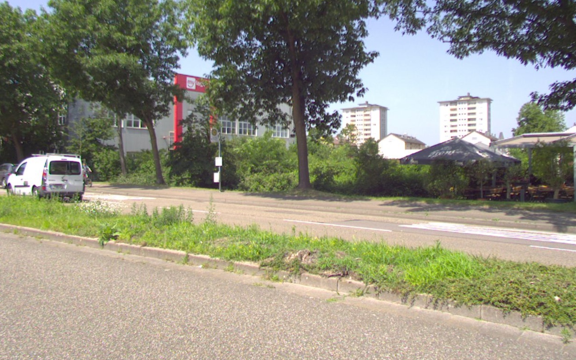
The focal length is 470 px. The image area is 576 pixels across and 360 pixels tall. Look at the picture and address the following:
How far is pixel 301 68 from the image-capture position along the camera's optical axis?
20.9 meters

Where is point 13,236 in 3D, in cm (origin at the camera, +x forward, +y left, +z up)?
(940, 544, -107)

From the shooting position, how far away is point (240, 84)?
2182 cm

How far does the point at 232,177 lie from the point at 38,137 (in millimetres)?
21576

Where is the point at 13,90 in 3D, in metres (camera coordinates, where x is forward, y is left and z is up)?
(44.14, 26.08, 8.24)

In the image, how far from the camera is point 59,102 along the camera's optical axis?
45.0m

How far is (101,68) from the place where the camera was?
957 inches

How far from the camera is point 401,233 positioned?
10.4 m

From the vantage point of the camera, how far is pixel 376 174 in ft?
84.0

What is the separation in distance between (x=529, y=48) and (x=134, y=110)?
2180 cm

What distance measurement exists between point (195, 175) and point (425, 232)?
30247 millimetres

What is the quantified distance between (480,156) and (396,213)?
9392mm

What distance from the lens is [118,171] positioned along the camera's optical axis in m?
46.7

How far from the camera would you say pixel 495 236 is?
10351 mm

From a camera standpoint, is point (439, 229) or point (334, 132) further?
point (334, 132)

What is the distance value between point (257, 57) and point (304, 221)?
11153 millimetres

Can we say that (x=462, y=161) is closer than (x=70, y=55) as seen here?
Yes

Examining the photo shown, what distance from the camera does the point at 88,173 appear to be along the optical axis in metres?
17.6

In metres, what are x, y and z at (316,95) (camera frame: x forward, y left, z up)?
(21.83, -1.33, 3.84)

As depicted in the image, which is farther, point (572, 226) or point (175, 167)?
point (175, 167)

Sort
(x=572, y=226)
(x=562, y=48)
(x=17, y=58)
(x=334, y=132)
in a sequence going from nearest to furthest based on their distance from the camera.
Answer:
1. (x=572, y=226)
2. (x=562, y=48)
3. (x=334, y=132)
4. (x=17, y=58)

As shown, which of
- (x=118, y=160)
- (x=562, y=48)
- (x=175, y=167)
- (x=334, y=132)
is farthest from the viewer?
(x=118, y=160)

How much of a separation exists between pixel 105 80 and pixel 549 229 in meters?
22.4
